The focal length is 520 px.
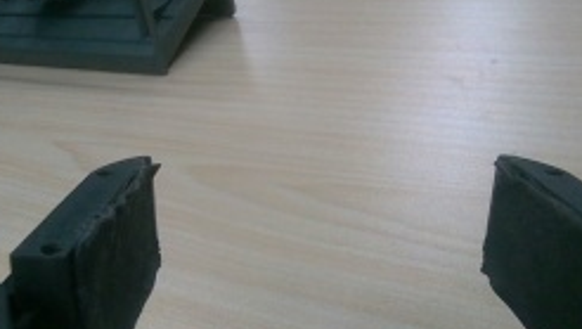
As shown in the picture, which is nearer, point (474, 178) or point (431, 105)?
point (474, 178)

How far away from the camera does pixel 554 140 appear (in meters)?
0.210

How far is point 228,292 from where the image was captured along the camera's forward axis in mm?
170

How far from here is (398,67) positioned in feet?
0.909

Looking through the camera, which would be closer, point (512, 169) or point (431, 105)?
point (512, 169)

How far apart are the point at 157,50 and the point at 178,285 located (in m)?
0.173

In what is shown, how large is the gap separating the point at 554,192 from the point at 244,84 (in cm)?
21.9

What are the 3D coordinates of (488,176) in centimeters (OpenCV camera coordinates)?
(7.5, 0.4, 19.9)

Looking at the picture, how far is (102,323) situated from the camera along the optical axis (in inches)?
2.81

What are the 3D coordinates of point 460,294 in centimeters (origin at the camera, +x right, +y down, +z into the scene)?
(5.1, 3.9, 15.8)

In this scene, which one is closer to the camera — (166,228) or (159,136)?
(166,228)

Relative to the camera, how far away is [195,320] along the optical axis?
162mm

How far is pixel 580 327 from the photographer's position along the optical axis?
76 mm

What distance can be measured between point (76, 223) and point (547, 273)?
0.237ft

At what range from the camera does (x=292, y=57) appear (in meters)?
0.303

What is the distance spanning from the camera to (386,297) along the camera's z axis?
16.1 cm

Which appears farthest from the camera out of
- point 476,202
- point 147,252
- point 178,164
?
point 178,164

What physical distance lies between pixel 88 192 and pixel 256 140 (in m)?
0.159

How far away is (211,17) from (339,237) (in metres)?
0.244

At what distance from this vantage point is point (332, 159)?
220 mm

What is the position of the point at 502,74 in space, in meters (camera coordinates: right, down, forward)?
(0.105, -0.045, 0.257)

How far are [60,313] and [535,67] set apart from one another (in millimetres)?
254

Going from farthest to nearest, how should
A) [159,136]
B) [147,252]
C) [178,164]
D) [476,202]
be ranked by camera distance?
[159,136]
[178,164]
[476,202]
[147,252]
